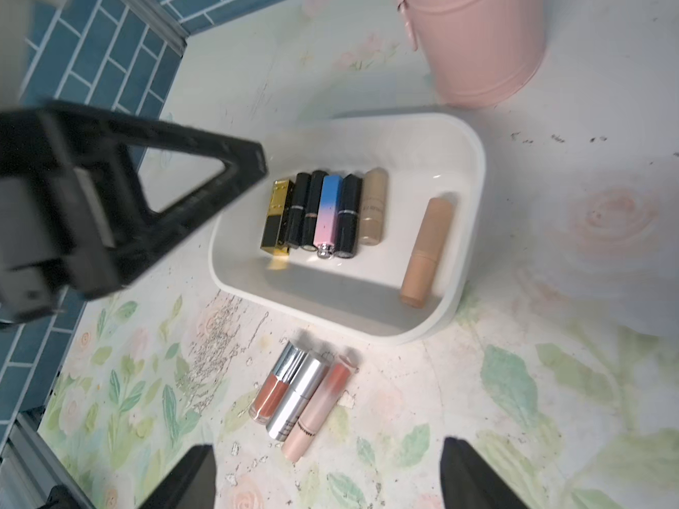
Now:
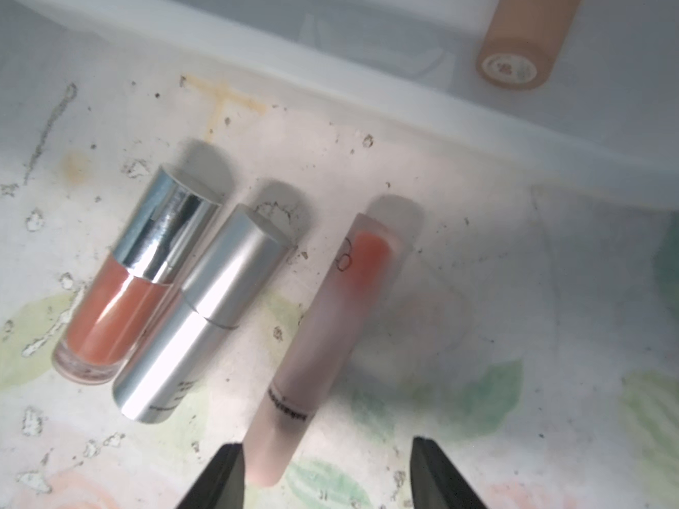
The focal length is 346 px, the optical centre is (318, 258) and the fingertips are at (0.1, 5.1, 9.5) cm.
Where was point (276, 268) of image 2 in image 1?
[326, 375]
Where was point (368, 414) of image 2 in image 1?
[364, 450]
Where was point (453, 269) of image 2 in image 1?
[396, 379]
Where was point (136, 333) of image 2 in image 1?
[276, 403]
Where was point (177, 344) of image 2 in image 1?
[288, 406]
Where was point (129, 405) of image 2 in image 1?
[272, 432]
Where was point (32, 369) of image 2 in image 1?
[239, 423]
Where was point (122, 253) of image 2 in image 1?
[275, 370]
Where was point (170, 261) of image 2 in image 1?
[290, 373]
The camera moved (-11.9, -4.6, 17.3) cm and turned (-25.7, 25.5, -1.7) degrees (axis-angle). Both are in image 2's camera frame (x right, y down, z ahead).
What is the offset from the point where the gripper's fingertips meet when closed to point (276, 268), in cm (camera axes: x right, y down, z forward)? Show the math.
Same point in image 1: (326, 375)
Lens distortion: small
Without the rotation = (326, 375) rotated by (25.7, -25.5, 1.7) degrees = (162, 214)
Parallax in x = 162 - 276 = -114 px
Pixels from centre = 162 - 318 = -156 px
Depth = (focal length * move right - pixels from centre * move ahead) / parallax = (346 * (-11.9) - (-156) * 17.3) / (-114) = (-4117.4 - (-2698.8)) / (-114) = -1418.6 / (-114) = 12.4 cm
Right of the camera = (x - centre x) * depth / focal length = (276 - 318) * 12.4 / 346 = -1.5 cm
Down from the camera = (y - centre y) * depth / focal length = (268 - 258) * 12.4 / 346 = 0.4 cm
From the fingertips = (right, down, depth) - fingertips = (-1.5, 0.4, 12.4) - (0.1, 5.1, 9.5) = (-1.6, -4.7, 2.9) cm
Between the fingers? no
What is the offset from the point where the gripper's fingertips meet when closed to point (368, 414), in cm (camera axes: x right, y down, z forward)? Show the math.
Same point in image 1: (364, 450)
Lens distortion: small
Without the rotation = (364, 450) rotated by (25.7, -25.5, 1.7) degrees = (204, 279)
Parallax in x = 204 - 368 = -164 px
Pixels from centre = 204 - 318 = -114 px
Depth = (focal length * move right - pixels from centre * move ahead) / parallax = (346 * (-11.9) - (-114) * 17.3) / (-164) = (-4117.4 - (-1972.2)) / (-164) = -2145.2 / (-164) = 13.1 cm
Right of the camera ~ 1.9 cm
Down from the camera ~ 5.5 cm
From the fingertips = (right, down, depth) - fingertips = (1.9, 5.5, 13.1) - (0.1, 5.1, 9.5) = (1.8, 0.4, 3.6) cm
Between the fingers? no
